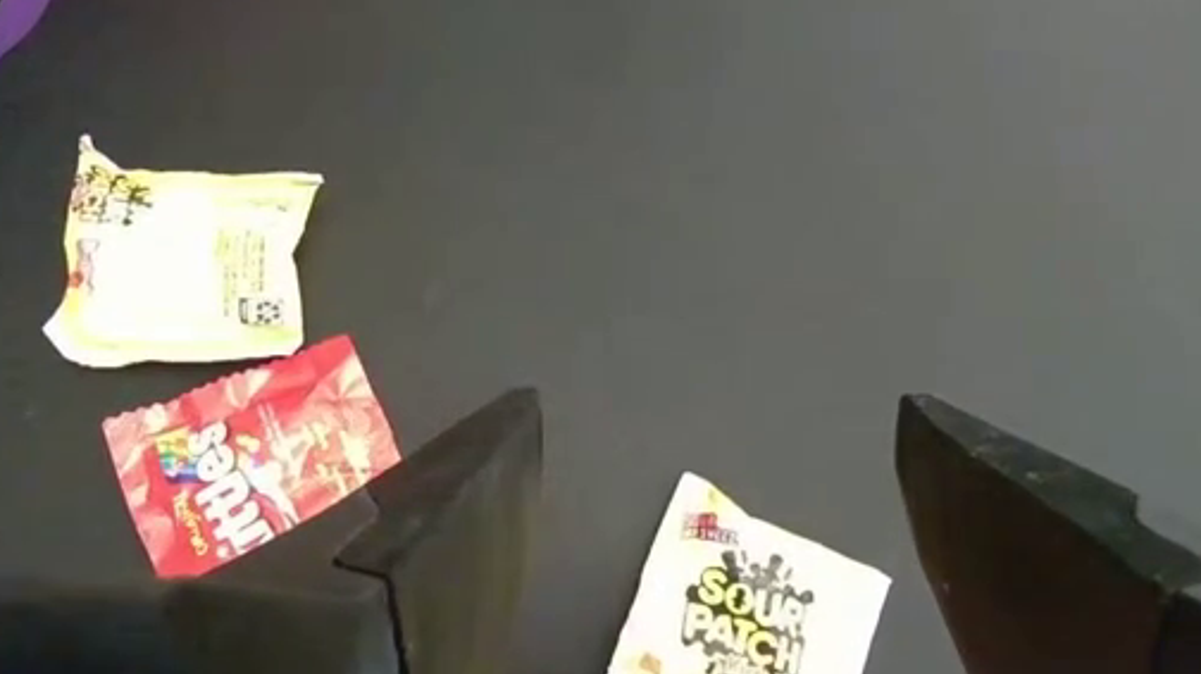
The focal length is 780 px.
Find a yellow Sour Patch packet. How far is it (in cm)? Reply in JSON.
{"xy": [739, 627], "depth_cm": 23.2}
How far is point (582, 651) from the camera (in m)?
0.229
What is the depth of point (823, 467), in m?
0.265
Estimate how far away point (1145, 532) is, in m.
0.065
